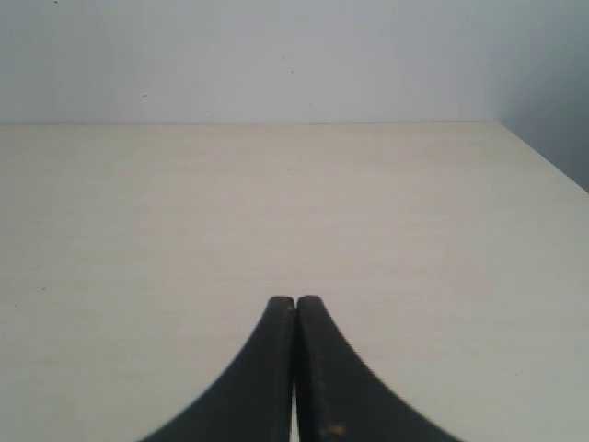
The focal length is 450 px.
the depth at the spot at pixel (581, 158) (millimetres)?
748
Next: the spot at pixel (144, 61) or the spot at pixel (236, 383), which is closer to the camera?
spot at pixel (236, 383)
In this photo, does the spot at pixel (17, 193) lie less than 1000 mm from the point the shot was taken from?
Yes
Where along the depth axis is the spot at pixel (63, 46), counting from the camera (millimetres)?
574
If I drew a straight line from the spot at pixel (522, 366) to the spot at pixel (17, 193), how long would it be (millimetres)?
500
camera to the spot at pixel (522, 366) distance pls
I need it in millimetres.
328
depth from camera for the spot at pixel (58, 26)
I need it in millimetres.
558
